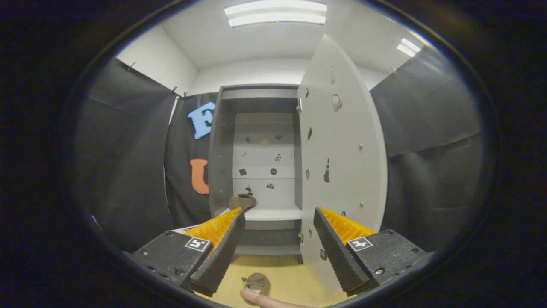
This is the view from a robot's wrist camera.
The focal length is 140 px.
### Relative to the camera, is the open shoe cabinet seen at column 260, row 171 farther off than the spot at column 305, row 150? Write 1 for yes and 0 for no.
1

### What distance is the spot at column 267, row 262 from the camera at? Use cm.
The camera is 50.3 cm from the spot at column 267, row 262.

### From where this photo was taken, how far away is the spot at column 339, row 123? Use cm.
It's about 23.7 cm away.

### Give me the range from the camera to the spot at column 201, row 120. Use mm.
1043 mm or so.

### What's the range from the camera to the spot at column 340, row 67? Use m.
The depth is 0.195 m.

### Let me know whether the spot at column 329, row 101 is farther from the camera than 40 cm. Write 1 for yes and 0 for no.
0

